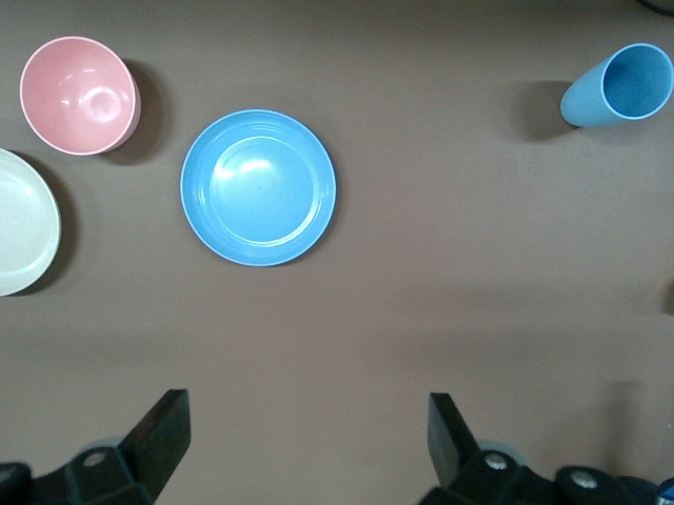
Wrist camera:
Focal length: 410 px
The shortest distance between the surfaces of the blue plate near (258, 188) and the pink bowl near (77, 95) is 2.4 inches.
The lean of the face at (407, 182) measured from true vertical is 90 degrees.
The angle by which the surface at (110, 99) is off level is 9 degrees.
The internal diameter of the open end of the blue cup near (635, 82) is 2.9 inches.
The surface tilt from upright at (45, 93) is 40 degrees.
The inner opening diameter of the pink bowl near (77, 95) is 5.1 inches.
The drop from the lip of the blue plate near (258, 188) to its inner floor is 0.6 inches.
